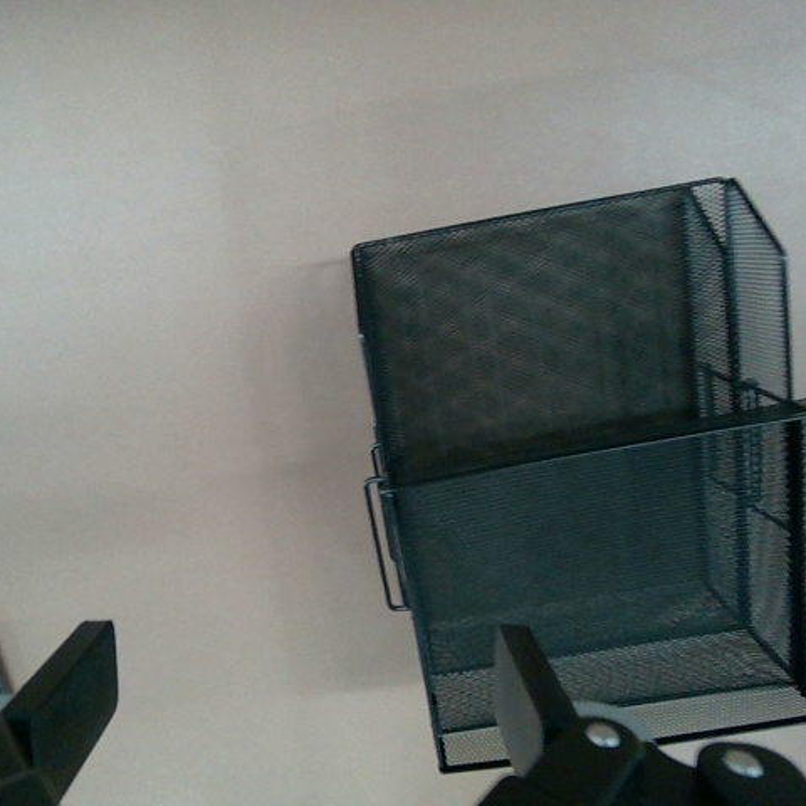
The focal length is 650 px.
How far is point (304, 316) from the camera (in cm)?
49.9
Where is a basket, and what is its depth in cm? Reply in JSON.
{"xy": [603, 477], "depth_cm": 52.0}
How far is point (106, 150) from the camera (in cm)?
47.5
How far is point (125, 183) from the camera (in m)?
0.479
